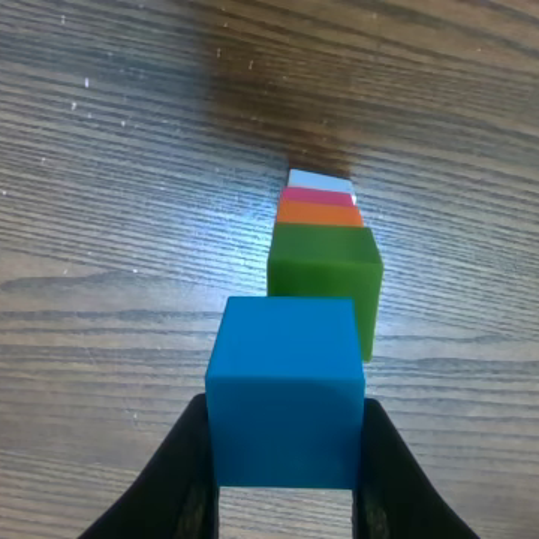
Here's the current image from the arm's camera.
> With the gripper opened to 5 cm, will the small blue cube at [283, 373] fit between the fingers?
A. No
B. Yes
B
